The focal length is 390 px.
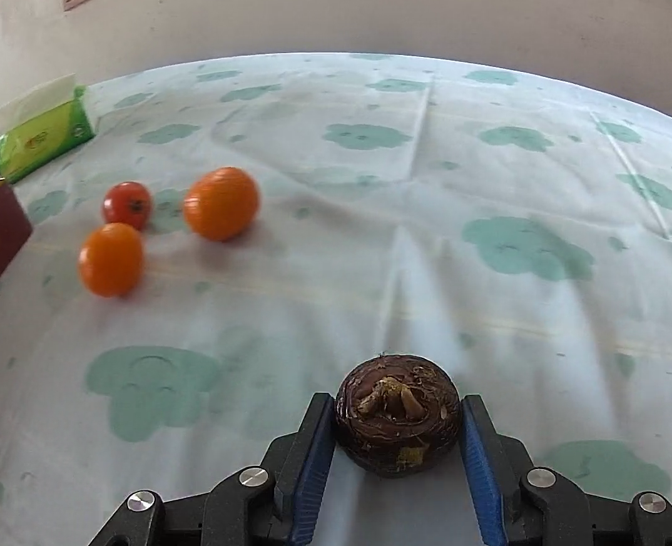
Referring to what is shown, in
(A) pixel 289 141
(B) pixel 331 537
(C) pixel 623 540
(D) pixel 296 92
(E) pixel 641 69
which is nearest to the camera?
(C) pixel 623 540

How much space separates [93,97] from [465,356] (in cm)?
67.2

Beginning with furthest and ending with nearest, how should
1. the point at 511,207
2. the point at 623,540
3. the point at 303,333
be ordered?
the point at 511,207
the point at 303,333
the point at 623,540

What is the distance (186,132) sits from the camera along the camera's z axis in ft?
1.023

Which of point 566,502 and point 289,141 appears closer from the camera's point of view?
point 566,502

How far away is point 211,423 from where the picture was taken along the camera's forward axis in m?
0.128

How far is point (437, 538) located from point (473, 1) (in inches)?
29.04

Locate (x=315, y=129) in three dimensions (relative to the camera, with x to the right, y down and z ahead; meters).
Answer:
(-0.018, -0.112, 0.288)

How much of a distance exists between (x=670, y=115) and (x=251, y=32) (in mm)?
863

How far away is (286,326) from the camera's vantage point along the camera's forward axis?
15.6 centimetres

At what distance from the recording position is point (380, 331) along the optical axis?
0.150m

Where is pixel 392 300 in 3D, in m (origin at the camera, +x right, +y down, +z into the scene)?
(0.024, 0.012, 0.161)

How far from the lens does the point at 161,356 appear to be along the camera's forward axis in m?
0.151

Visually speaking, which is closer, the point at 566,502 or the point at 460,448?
the point at 566,502

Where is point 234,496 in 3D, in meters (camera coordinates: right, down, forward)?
(-0.023, 0.046, 0.069)

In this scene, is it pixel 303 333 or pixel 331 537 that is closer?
pixel 331 537

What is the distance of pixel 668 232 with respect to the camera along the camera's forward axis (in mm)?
185

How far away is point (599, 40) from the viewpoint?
1.576 ft

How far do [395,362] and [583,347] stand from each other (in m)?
0.087

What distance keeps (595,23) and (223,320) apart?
0.747 m

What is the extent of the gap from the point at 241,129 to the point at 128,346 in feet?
0.689

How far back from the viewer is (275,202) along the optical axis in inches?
8.60

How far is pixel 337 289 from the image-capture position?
0.549 feet
